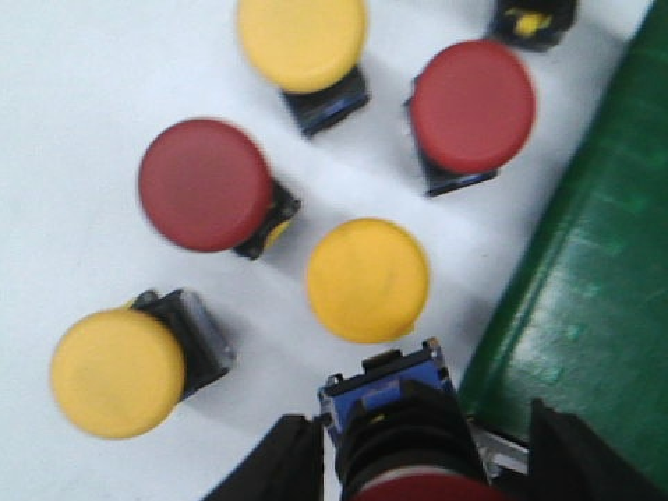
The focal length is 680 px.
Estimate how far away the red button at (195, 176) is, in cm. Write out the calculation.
True size ≈ 3.8 cm
Endpoints: (157, 138), (252, 232)
Size in pixels = sqrt((252 - 157)^2 + (232 - 138)^2) = 134 px
Distance = focal length * true size / size in pixels = 680 * 3.8 / 134 = 19.3 cm
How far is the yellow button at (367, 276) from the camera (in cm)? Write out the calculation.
True size ≈ 3.8 cm
Endpoints: (367, 219), (367, 342)
Size in pixels = 342 - 219 = 123 px
Distance = focal length * true size / size in pixels = 680 * 3.8 / 123 = 21.0 cm
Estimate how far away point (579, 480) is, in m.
0.100
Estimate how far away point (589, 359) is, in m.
0.219
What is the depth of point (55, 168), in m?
0.269
